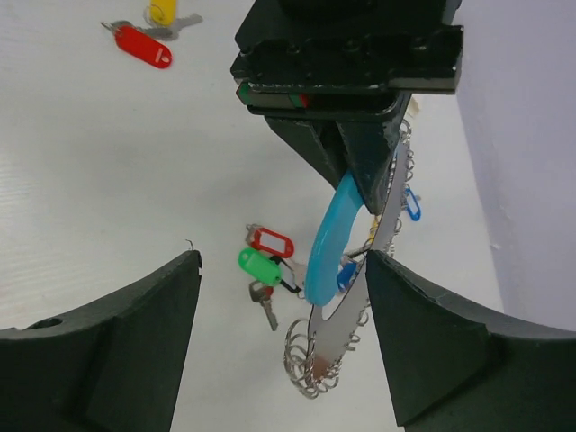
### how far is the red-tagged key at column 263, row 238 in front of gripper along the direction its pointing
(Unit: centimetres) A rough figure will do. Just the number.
12

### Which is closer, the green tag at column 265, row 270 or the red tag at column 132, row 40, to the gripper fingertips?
green tag

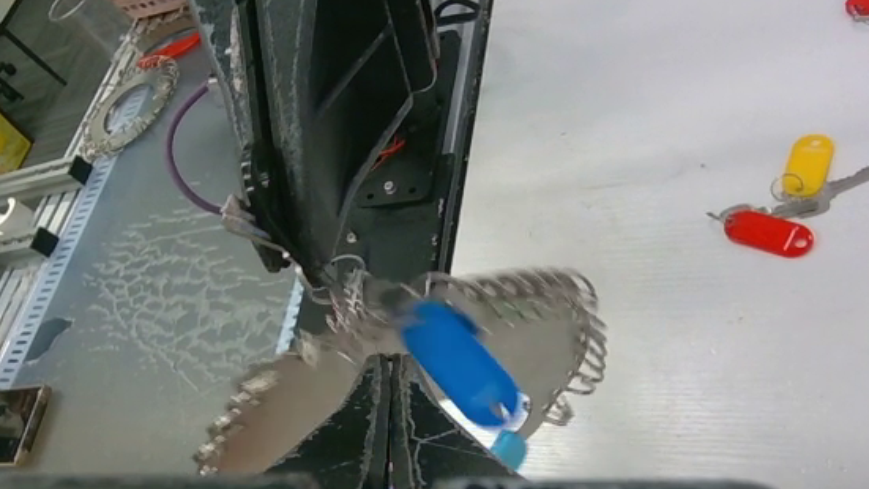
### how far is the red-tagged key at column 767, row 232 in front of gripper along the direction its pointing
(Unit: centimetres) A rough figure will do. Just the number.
18

